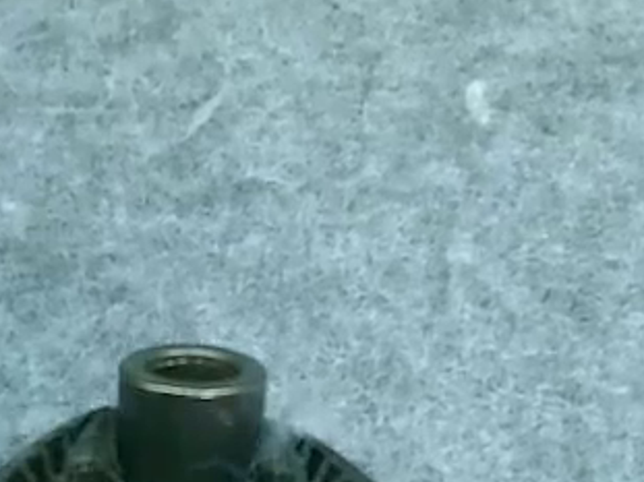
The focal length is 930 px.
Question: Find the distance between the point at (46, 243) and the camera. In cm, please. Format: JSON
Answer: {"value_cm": 18.0}

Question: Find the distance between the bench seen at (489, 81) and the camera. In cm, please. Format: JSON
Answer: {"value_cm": 18.9}

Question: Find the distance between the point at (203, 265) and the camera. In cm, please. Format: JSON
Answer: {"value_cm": 18.0}

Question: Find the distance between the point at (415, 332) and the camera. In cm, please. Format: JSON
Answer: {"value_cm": 17.9}

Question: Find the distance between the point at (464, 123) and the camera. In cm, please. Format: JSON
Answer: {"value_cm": 18.7}

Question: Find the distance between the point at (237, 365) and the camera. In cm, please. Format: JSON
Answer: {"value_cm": 11.6}

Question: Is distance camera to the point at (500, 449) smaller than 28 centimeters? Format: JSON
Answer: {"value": true}

